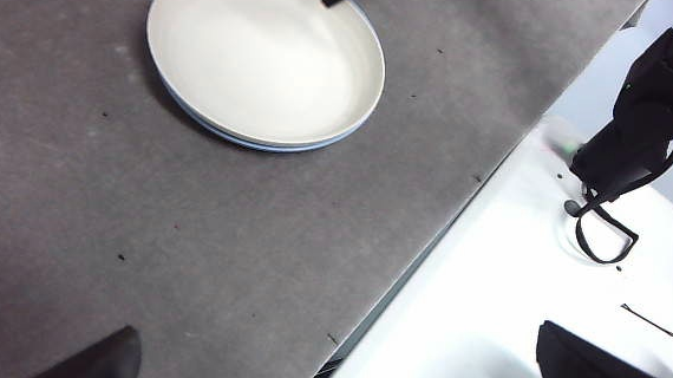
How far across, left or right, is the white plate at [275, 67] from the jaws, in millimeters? 60 millimeters to the left.
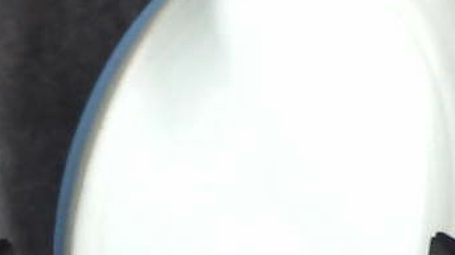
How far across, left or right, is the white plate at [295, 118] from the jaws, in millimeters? 25 millimeters to the right.
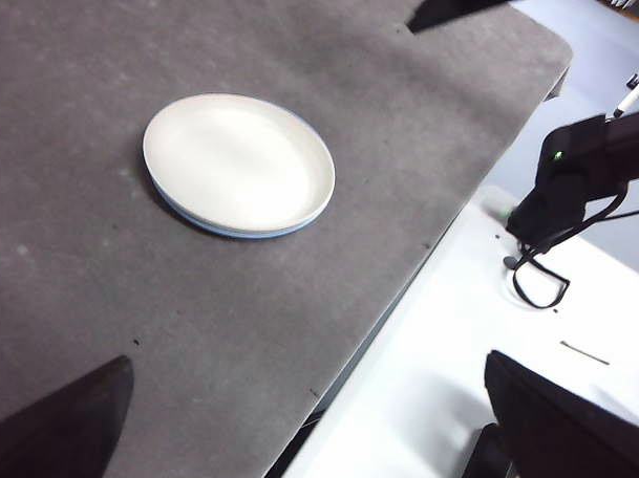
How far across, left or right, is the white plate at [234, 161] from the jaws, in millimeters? 86 millimeters to the left.
